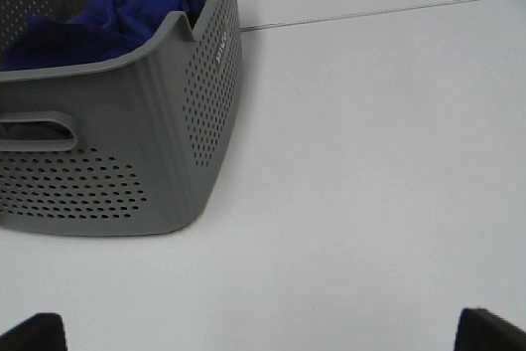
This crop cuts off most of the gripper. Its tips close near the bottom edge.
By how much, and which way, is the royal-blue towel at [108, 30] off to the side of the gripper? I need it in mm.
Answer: Left by 142 millimeters
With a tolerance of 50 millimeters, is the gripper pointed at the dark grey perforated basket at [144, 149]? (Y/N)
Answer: N
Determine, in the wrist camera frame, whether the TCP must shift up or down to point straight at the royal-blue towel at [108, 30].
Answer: Up
